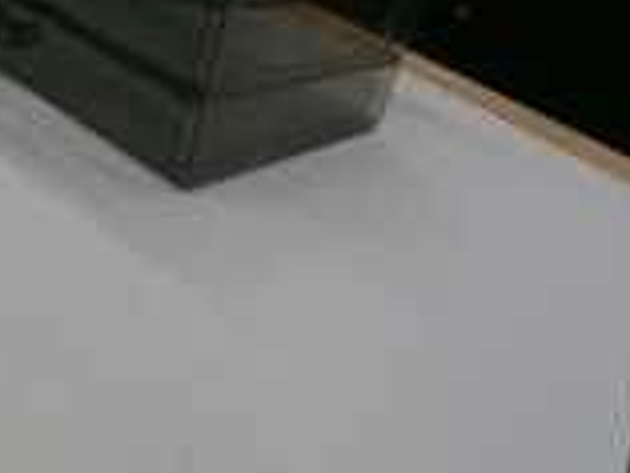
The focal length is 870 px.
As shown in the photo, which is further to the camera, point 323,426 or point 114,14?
point 114,14

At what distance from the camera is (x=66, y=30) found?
0.336 metres

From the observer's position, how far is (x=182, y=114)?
0.311m

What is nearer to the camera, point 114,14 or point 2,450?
point 2,450

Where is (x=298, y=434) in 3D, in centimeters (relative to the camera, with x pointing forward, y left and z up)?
(22.7, 0.5, -5.2)

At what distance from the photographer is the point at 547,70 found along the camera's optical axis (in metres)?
2.002

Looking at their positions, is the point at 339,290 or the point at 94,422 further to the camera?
the point at 339,290

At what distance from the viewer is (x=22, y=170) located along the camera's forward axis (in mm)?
301

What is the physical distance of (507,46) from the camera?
2.067 metres

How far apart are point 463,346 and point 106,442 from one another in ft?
0.423

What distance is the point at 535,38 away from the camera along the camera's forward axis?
6.611 feet

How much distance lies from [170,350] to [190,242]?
0.061 meters

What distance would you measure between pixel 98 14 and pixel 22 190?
76 millimetres

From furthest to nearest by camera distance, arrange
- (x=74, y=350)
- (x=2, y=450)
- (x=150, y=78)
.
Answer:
(x=150, y=78)
(x=74, y=350)
(x=2, y=450)

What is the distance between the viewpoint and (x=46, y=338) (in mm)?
229

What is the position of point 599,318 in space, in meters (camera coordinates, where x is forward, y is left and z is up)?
(0.329, -0.102, -0.031)

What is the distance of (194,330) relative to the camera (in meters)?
0.252

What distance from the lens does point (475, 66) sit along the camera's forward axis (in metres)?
2.136

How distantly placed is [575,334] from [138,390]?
16.4 centimetres

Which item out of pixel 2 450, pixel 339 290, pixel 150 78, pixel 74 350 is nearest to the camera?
pixel 2 450

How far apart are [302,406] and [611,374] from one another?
4.61 inches

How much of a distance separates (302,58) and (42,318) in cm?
15.6

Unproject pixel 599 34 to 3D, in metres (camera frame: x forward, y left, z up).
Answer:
(1.909, -0.571, 0.408)
